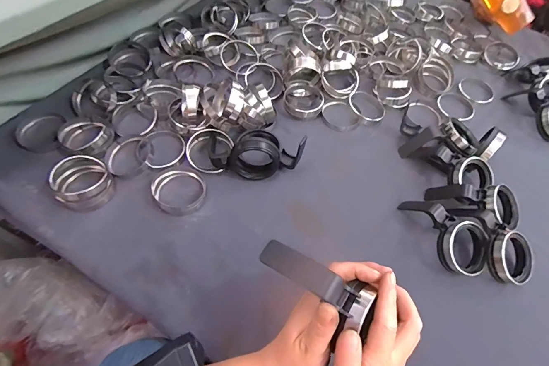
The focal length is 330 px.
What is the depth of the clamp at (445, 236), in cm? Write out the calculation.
Endpoints: (417, 201), (476, 276)
Real span ≈ 13.6 cm
Span in pixels = √((476 - 417)² + (276 - 201)²) = 95 px
Distance = focal length × real span / span in pixels = 330 × 13.6 / 95 = 47.2 cm
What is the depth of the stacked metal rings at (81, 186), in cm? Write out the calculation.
Endpoints: (48, 182), (114, 183)
Real span ≈ 9.5 cm
Span in pixels = √((114 - 48)² + (183 - 182)²) = 66 px
Distance = focal length × real span / span in pixels = 330 × 9.5 / 66 = 47.5 cm
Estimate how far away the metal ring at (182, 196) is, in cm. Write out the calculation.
Endpoints: (150, 191), (206, 191)
Real span ≈ 8.2 cm
Span in pixels = 206 - 150 = 56 px
Distance = focal length × real span / span in pixels = 330 × 8.2 / 56 = 48.3 cm
